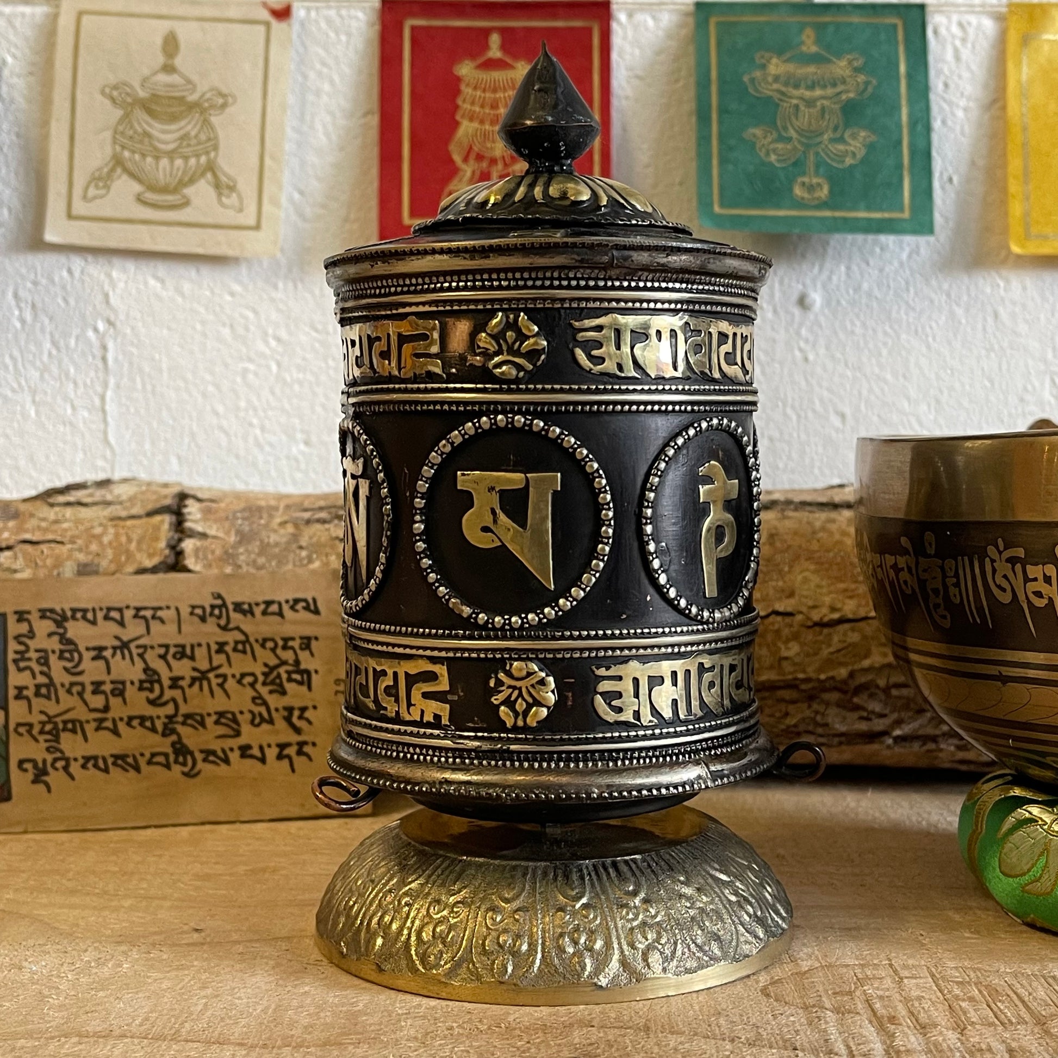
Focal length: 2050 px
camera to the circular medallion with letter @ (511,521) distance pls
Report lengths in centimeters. 41.8 centimeters
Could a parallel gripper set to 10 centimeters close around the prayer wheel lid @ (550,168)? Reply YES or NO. YES
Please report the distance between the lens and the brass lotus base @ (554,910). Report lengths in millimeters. 422 millimeters
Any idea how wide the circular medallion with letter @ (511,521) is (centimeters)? 4.3 centimeters
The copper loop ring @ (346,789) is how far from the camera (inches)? 18.1 inches
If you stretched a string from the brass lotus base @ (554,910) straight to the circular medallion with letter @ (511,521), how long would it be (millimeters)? 81 millimeters
